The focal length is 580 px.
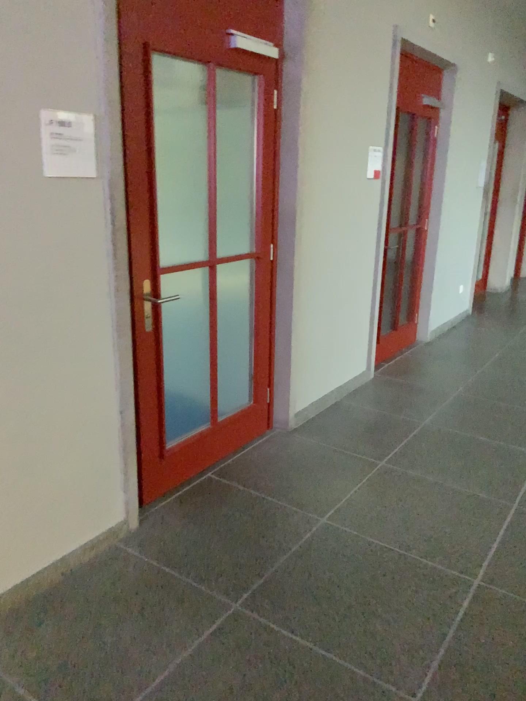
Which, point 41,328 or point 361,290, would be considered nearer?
point 41,328

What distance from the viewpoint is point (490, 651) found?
1.94 m

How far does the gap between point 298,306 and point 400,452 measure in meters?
1.03

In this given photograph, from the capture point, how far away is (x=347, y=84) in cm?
352

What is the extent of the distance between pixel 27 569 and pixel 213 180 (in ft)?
6.91

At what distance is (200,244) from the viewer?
316cm

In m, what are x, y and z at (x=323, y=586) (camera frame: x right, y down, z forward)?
(0.24, 0.93, 2.22)

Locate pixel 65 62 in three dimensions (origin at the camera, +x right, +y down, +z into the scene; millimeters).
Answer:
(-645, -920, 1907)

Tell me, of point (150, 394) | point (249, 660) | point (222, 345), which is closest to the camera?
point (249, 660)

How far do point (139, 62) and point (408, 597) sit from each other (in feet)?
7.48

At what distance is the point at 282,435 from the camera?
349 centimetres

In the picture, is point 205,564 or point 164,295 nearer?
point 205,564

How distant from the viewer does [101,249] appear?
7.17 ft

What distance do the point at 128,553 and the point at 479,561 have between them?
143cm

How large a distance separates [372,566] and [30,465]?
138cm

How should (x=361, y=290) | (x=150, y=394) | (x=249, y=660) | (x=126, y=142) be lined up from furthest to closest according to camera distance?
(x=361, y=290) → (x=150, y=394) → (x=126, y=142) → (x=249, y=660)

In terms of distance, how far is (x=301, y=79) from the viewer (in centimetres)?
312

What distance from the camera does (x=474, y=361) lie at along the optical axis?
16.1 feet

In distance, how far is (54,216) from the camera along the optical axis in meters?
1.98

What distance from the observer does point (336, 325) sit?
3.95 metres

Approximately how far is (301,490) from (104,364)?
1.21 meters

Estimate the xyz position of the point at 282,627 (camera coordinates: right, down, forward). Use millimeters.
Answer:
(70, 986, 2010)

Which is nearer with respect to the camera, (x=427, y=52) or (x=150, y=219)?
(x=150, y=219)
